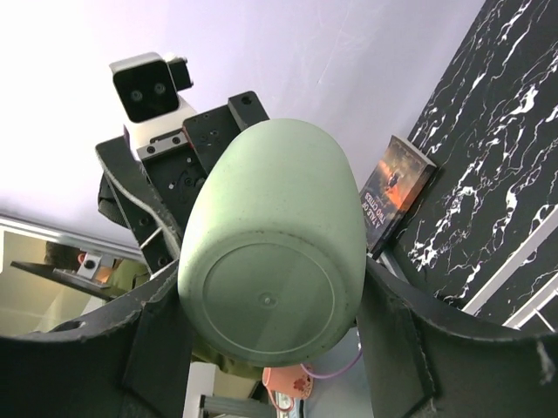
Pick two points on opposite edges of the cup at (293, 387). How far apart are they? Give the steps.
Real size: about 10.4 cm
Opposite edges: (267, 390), (312, 386)
Size in pixels = sqrt((312 - 267)^2 + (390 - 386)^2) = 45 px
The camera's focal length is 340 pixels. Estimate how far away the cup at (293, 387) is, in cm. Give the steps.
Distance = focal length * real size / size in pixels = 340 * 10.4 / 45 = 78.6 cm
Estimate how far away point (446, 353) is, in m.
0.06
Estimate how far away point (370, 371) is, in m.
0.12
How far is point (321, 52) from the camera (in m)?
0.66
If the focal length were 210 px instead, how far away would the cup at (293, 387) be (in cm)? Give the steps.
Distance = focal length * real size / size in pixels = 210 * 10.4 / 45 = 48.5 cm
